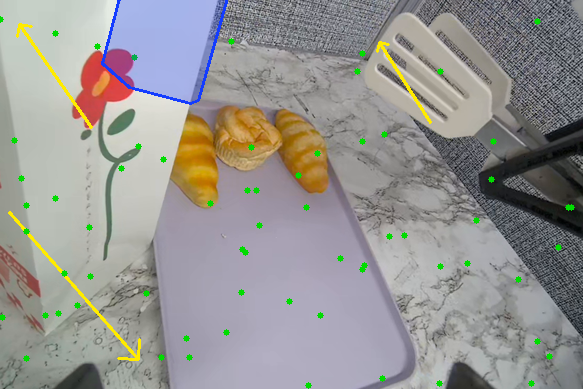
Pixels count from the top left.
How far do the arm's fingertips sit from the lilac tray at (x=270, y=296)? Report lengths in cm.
Approx. 28.2cm
